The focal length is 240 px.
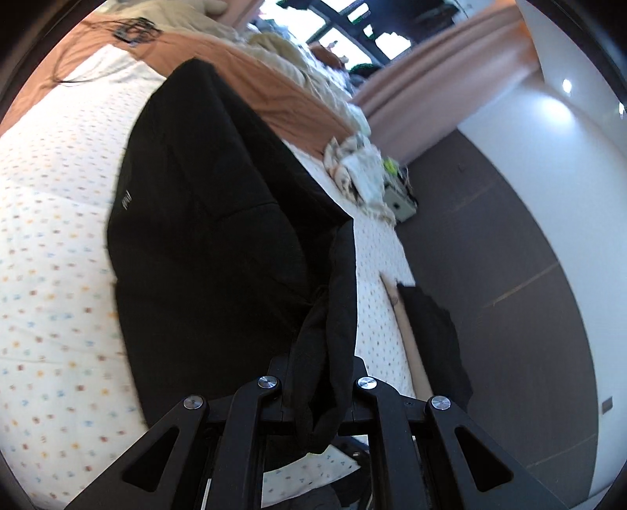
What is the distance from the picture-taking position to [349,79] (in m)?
1.56

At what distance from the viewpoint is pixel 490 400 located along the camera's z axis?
1.05m

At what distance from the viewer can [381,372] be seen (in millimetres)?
459

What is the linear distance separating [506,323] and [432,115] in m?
1.57

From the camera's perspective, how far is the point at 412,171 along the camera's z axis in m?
1.84

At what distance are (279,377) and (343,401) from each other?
2.7cm

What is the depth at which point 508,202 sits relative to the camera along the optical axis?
1200 mm

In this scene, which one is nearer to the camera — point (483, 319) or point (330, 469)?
point (330, 469)

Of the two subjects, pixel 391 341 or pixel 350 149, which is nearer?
pixel 391 341

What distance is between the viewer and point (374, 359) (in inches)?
18.10

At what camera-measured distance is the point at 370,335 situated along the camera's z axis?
19.40 inches

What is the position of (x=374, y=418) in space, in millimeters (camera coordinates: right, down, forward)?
(18, 46, 64)

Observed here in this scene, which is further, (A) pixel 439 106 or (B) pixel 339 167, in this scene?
(A) pixel 439 106

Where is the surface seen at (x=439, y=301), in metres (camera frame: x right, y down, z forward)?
(0.859, 0.201, 1.495)

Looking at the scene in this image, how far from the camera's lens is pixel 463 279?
54.74 inches

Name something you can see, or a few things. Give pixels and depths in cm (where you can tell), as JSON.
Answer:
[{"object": "orange-brown blanket", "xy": [250, 79], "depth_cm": 56.4}, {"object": "dark grey floor", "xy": [509, 255], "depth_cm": 116.0}, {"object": "big black fabric garment", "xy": [204, 219]}]

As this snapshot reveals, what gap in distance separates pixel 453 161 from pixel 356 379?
2057 millimetres

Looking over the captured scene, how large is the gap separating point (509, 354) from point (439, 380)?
41.33 inches
